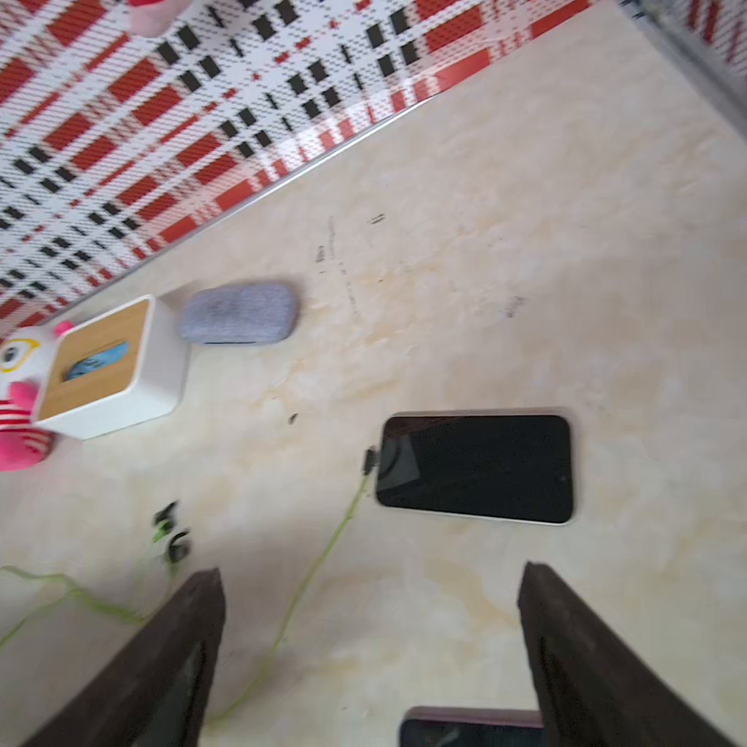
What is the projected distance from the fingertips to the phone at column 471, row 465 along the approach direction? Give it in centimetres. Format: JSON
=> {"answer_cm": 18.7}
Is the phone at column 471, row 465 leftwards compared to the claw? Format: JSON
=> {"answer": false}
